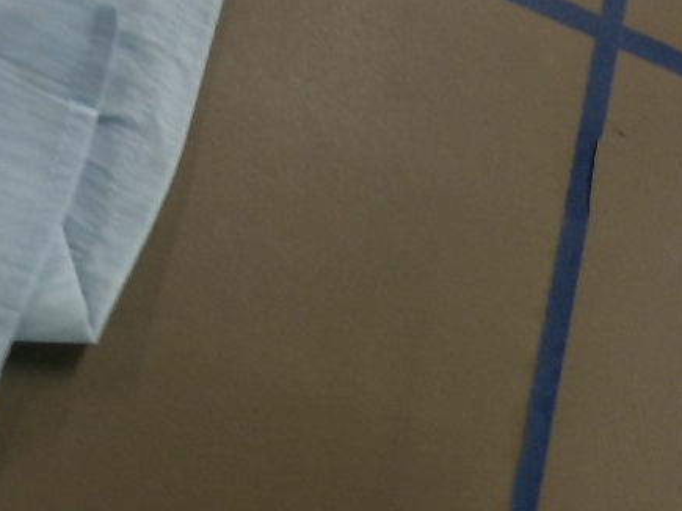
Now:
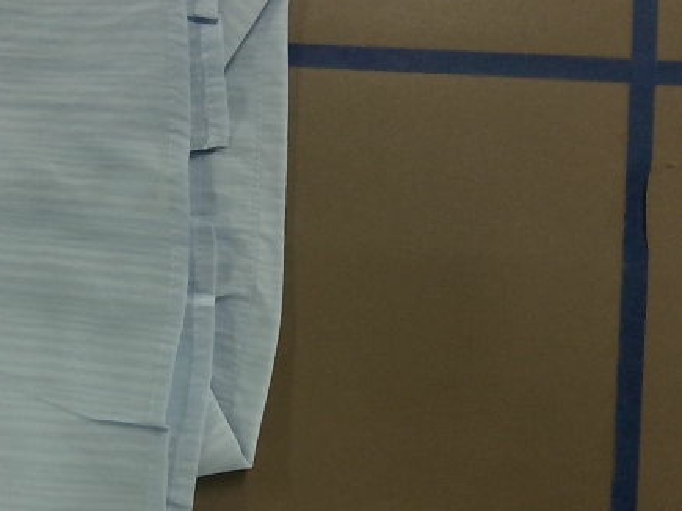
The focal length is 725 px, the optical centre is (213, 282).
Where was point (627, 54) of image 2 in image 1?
[598, 9]
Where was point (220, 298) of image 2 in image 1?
[104, 118]
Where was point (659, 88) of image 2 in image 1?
[621, 52]
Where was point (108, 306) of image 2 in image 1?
out of view
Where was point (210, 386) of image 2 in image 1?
[63, 225]
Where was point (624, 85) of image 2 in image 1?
[590, 38]
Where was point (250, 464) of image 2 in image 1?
[94, 338]
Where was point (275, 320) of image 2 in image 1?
[168, 166]
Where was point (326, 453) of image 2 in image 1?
[194, 354]
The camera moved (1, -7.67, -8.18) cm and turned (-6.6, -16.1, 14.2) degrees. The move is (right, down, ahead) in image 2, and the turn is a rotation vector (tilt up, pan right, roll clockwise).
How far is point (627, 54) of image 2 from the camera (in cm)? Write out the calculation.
In image 1: (598, 9)
Lens distortion: small
With the camera's turn undone = (598, 9) rotated by (6.6, 16.1, -14.2) degrees = (830, -309)
Disparity in y = -309 - 54 = -363 px
Pixels from centre = -309 - 282 = -591 px
Depth = (focal length * move down - pixels from centre * move ahead) / disparity = (725 * (-7.67) - (-591) * (-8.18)) / (-363) = (-5560.75 - 4834.38) / (-363) = -10395.13 / (-363) = 28.6 cm
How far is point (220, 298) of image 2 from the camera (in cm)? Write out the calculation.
In image 1: (104, 118)
Lens distortion: small
With the camera's turn undone = (104, 118) rotated by (6.6, 16.1, -14.2) degrees = (259, 37)
Disparity in y = 37 - 298 = -261 px
Pixels from centre = 37 - 282 = -245 px
Depth = (focal length * move down - pixels from centre * move ahead) / disparity = (725 * (-7.67) - (-245) * (-8.18)) / (-261) = (-5560.75 - 2004.1) / (-261) = -7564.85 / (-261) = 29.0 cm
